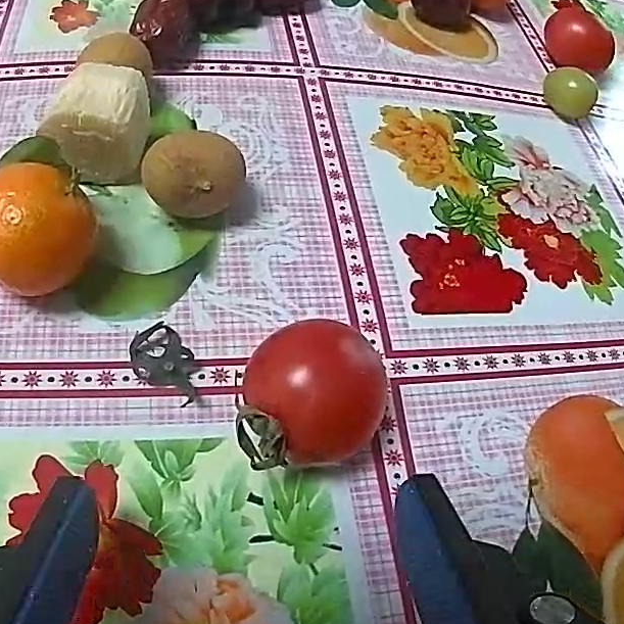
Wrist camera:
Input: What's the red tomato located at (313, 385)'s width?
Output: 3.2 cm
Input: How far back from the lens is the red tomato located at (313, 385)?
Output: 12.9 cm
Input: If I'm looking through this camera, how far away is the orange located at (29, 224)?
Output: 14.0 cm
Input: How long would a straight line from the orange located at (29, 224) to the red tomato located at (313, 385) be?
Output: 7.4 cm
